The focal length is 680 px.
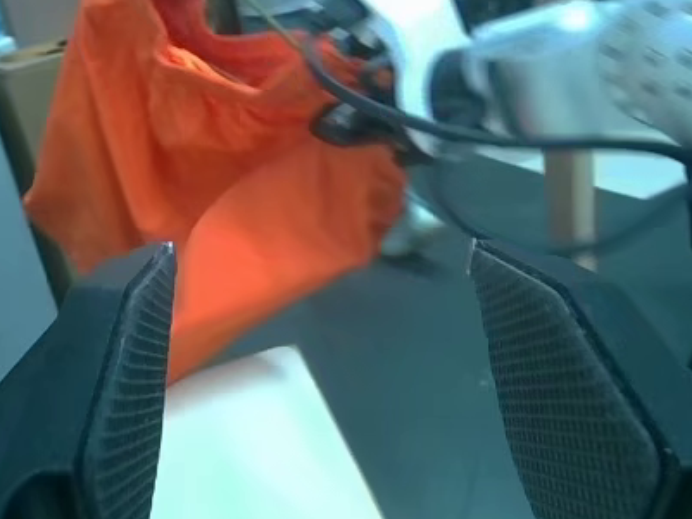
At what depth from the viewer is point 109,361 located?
0.228 ft

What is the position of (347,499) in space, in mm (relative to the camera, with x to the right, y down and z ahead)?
(0, 123, 362)

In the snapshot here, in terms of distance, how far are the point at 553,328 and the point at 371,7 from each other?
0.278m

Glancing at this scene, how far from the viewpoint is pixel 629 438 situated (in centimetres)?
6.8

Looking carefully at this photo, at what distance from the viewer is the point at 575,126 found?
0.303 meters

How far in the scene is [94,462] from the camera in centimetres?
6.2

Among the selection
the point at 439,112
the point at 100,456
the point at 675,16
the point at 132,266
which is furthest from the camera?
the point at 439,112

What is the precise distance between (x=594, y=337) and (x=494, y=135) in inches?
10.16

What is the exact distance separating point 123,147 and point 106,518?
1.306 ft

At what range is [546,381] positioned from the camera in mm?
83

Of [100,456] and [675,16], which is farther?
[675,16]

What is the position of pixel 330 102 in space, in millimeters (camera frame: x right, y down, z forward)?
(-9, -85, 367)

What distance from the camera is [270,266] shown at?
0.407m

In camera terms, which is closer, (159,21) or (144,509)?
(144,509)

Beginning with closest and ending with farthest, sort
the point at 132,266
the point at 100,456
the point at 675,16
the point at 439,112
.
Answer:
1. the point at 100,456
2. the point at 132,266
3. the point at 675,16
4. the point at 439,112

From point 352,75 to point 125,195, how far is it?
7.53 inches

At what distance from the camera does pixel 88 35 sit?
0.405 m

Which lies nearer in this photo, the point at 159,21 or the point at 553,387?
the point at 553,387

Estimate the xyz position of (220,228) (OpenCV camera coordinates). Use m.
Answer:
(-0.076, -0.019, 0.408)

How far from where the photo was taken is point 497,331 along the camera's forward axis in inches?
3.86

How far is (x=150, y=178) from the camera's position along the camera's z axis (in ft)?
1.450

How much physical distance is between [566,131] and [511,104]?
26mm

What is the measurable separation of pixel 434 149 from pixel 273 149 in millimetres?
117
